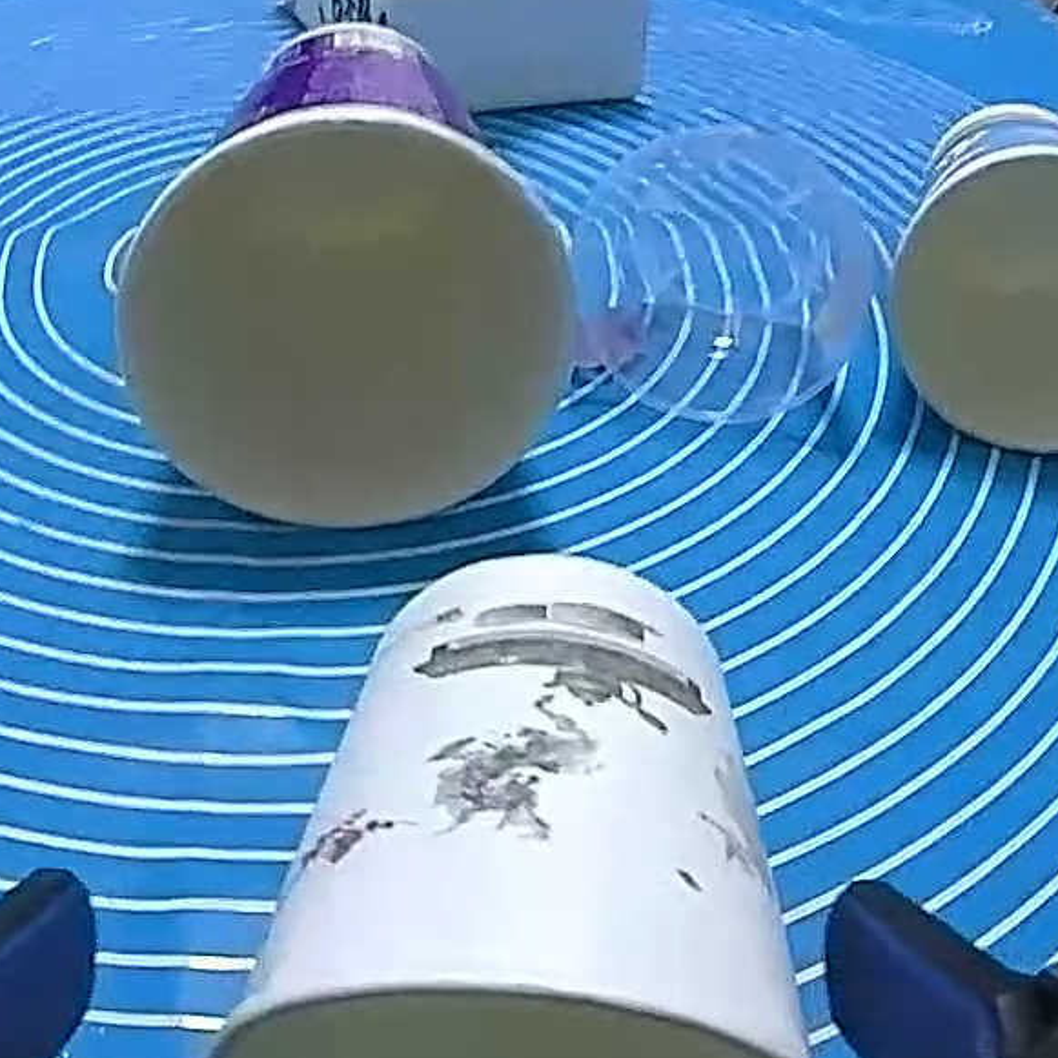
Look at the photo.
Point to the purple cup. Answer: (350,294)
